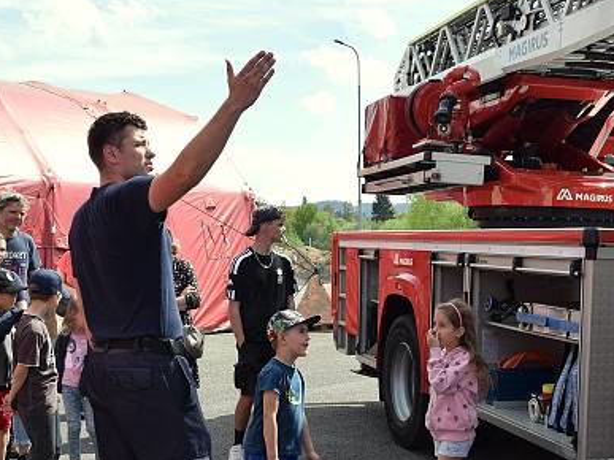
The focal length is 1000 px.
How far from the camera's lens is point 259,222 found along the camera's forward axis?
6.74 metres

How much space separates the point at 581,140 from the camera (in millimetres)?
8342

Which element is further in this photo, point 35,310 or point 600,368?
point 35,310

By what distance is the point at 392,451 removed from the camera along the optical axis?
25.2ft

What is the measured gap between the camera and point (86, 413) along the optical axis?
22.9 feet

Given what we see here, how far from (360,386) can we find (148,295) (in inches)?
296

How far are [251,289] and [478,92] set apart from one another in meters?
3.04

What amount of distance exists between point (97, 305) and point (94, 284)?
3.2 inches

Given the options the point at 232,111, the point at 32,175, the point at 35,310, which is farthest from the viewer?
the point at 32,175

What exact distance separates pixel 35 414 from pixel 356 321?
3829 millimetres

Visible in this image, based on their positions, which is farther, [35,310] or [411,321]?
[411,321]

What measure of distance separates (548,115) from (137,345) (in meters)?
5.24

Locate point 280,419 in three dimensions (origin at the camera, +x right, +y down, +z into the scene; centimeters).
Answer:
(-13, 93, 488)

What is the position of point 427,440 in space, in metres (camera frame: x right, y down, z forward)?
(0.93, 1.61, 7.54)

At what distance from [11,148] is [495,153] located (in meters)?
8.95

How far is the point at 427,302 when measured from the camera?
7302mm

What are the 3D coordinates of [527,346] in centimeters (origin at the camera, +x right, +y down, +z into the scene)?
(147, 78, 656)

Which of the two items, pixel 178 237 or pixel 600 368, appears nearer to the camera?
pixel 600 368

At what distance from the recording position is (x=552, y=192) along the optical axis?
25.3ft

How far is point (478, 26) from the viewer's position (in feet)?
30.0

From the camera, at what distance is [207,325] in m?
16.8

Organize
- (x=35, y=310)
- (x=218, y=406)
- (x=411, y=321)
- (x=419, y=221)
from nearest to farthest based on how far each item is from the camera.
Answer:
1. (x=35, y=310)
2. (x=411, y=321)
3. (x=218, y=406)
4. (x=419, y=221)

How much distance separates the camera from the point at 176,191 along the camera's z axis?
344 centimetres
